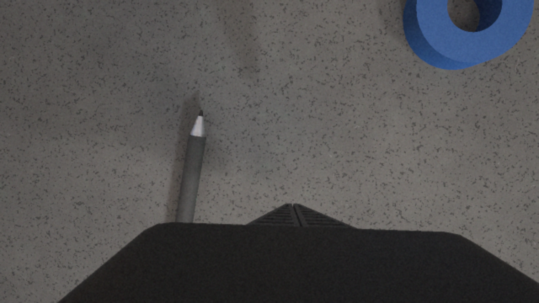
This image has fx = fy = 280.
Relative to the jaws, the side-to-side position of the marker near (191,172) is 0.066 metres left.
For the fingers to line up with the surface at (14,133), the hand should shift 0.201 metres left.
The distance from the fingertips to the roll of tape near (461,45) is 0.144 metres.
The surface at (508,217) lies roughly 0.157 metres from the fingertips.
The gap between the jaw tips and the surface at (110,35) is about 0.176 metres.
